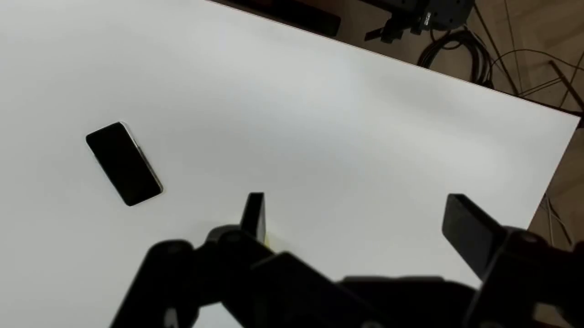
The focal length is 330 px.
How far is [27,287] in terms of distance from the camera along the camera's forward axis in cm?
64.6

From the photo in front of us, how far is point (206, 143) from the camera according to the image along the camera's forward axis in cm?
61.4

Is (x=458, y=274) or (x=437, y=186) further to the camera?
(x=458, y=274)

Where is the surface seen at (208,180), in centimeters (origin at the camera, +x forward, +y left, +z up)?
(63.3, 16.2, -2.8)

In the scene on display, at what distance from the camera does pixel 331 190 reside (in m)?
0.673

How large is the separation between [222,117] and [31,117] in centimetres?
31.5

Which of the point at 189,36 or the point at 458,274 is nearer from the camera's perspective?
the point at 189,36

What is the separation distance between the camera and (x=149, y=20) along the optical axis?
1.799 feet

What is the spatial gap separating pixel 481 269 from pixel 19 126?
69.5 cm

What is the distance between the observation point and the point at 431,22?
0.615m

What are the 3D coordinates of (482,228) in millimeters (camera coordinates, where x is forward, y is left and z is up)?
(129, -72, -24)

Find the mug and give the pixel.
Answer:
(268, 241)

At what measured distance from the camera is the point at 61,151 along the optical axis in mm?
583

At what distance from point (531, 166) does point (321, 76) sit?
50.2 cm

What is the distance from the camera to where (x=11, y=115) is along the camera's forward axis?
0.557 m

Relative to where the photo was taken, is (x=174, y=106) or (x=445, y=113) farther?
(x=445, y=113)

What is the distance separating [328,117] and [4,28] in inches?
21.29

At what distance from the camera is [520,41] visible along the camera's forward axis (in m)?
1.455
